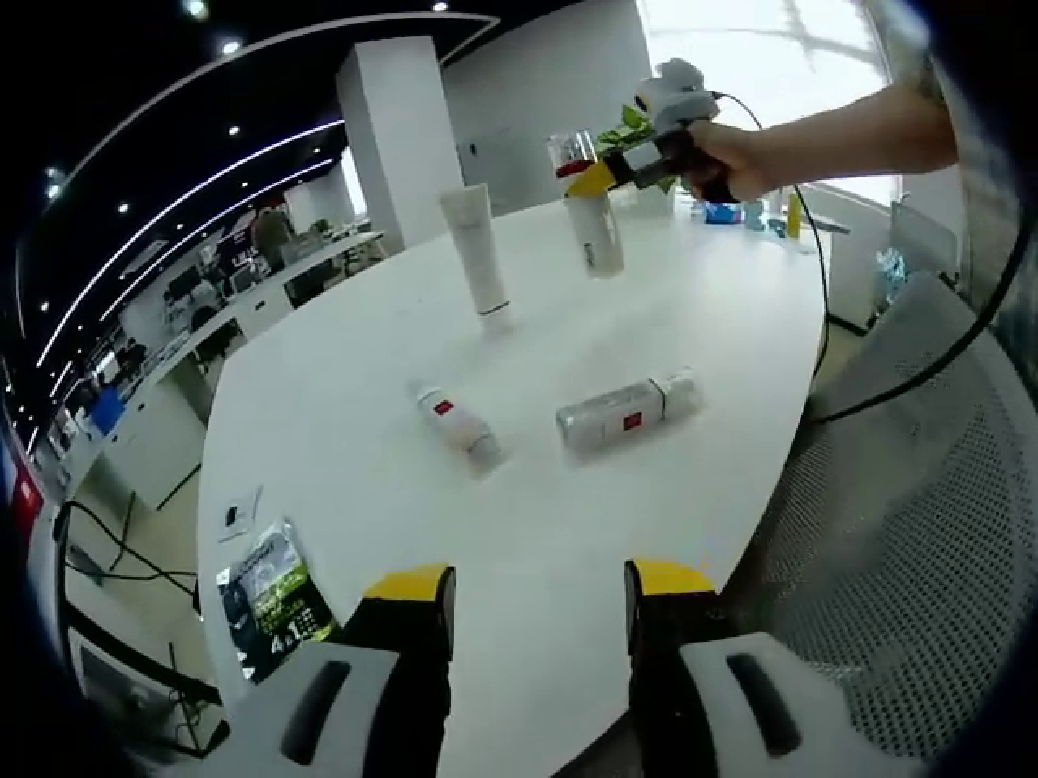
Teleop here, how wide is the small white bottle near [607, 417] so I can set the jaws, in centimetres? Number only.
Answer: 3.4
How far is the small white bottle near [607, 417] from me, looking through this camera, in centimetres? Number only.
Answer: 24.8
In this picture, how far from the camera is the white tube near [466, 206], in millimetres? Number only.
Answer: 318
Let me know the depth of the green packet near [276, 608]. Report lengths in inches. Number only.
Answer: 6.9
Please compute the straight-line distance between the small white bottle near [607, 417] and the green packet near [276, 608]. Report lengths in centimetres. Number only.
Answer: 30.6
